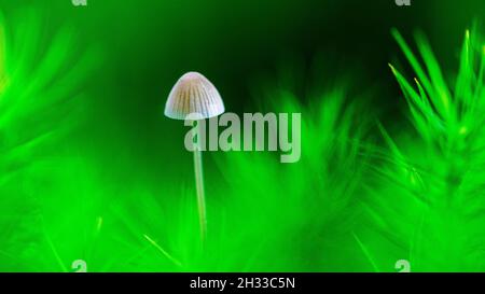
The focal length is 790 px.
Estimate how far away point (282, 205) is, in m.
0.20
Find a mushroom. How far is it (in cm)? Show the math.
Position in the image: (199, 107)
Edge pixels: (191, 72), (204, 238)
Size in pixels = √((204 − 191)² + (238 − 72)²) = 167 px
Physical size ≈ 3.9 cm
Distance = focal length × physical size ÷ size in pixels = 790 × 3.9 ÷ 167 = 18.4 cm
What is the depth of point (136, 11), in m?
0.19
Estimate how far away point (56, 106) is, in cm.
19.7
